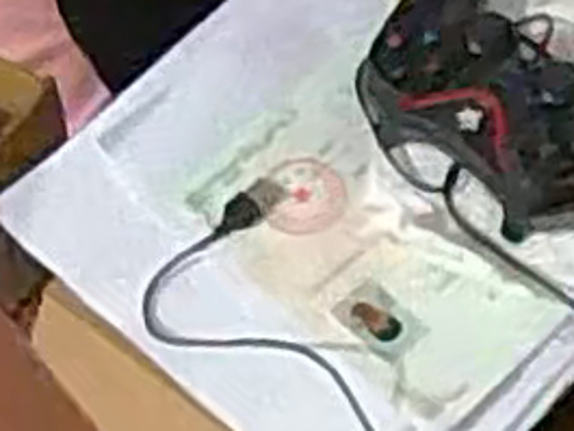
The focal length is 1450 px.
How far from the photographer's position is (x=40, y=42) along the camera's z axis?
1.026 meters

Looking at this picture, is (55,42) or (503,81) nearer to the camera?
(503,81)

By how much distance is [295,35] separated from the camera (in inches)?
29.14

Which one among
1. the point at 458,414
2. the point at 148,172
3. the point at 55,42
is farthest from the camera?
the point at 55,42

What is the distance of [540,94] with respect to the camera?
2.183ft

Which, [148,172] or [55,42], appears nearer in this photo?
[148,172]

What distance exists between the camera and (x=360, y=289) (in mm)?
677

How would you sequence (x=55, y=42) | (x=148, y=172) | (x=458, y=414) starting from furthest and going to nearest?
(x=55, y=42)
(x=148, y=172)
(x=458, y=414)

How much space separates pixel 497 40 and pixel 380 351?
0.526 feet

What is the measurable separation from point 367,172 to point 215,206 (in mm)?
76

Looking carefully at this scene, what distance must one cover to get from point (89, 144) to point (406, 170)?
0.510 ft

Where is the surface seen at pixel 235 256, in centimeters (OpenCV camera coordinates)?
(-2.5, 1.9, 68.8)

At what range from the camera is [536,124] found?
65.9 cm

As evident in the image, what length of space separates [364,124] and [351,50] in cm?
4.4

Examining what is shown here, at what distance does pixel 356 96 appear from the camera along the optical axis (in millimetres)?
723

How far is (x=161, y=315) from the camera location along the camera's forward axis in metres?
0.674

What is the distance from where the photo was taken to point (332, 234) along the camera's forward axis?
2.268 feet

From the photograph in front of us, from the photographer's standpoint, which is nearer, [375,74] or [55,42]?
[375,74]

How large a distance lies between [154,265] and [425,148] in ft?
0.468

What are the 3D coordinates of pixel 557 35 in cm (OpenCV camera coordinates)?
(13.5, -9.0, 71.9)

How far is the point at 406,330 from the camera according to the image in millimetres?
665

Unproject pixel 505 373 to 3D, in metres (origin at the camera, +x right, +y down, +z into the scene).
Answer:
(0.098, 0.071, 0.648)

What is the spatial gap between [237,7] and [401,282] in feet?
0.584
